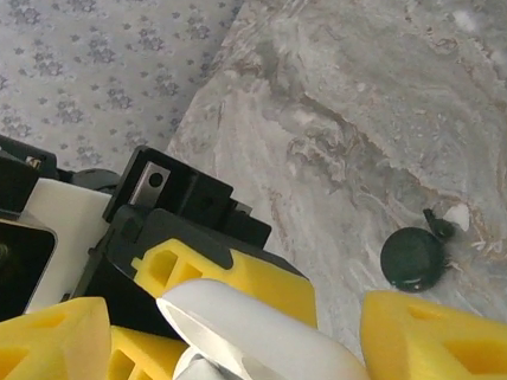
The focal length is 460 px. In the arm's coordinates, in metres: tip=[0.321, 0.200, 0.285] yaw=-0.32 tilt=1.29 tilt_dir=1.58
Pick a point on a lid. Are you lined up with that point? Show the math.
Lid: pixel (276, 347)
Going straight down, the gripper lands at: (235, 316)
Gap right in the image ~ 0.006 m
Gap up in the image ~ -0.006 m
Image right, in the arm's axes = (cos(yaw), sin(yaw)) = (cos(-0.32), sin(-0.32)) = (0.949, -0.315)
Image up, in the arm's axes = (-sin(yaw), cos(yaw)) = (0.315, 0.949)
Move = gap right * image right + gap up * image up = 0.006 * (0.949, -0.315) + (-0.006) * (0.315, 0.949) = (0.004, -0.008) m
New position = tip + move = (0.321, 0.200) + (0.004, -0.008) = (0.325, 0.192) m
Length of the move = sqrt(0.004**2 + (-0.008)**2) = 0.009 m
Lined up (within 0.02 m)? 0.009 < 0.02, so yes
